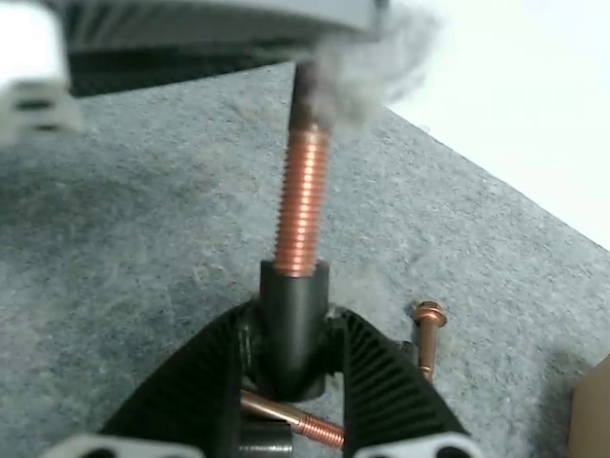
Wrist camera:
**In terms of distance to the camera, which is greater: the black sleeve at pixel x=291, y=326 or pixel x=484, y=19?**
pixel x=484, y=19

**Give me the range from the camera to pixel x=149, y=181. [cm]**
28.4

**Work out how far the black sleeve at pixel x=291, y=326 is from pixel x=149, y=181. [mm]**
202

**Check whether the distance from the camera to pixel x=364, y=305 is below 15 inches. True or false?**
True

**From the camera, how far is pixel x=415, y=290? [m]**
0.288

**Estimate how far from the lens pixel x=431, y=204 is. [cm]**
36.9

